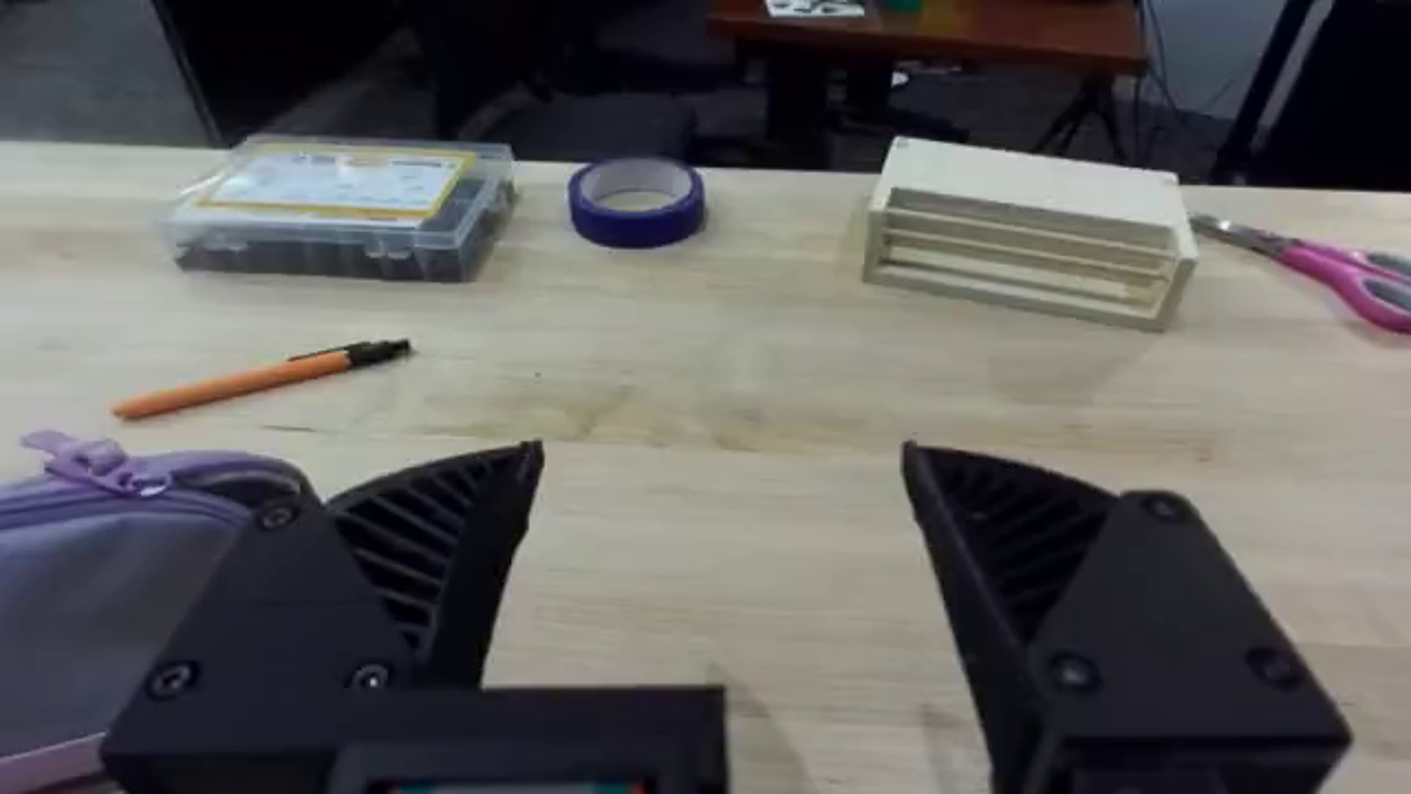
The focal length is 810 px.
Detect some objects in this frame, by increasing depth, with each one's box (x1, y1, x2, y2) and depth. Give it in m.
purple zipper pouch: [0, 430, 309, 794], 0.247 m
brown wooden desk: [0, 143, 1411, 794], 0.426 m
orange pen: [112, 340, 410, 419], 0.440 m
cream slatted box: [864, 137, 1197, 331], 0.488 m
pink scissors: [1191, 214, 1411, 333], 0.505 m
clear plastic organizer box: [161, 137, 514, 282], 0.511 m
blue tape roll: [569, 159, 706, 249], 0.576 m
brown wooden desk: [710, 0, 1146, 154], 1.258 m

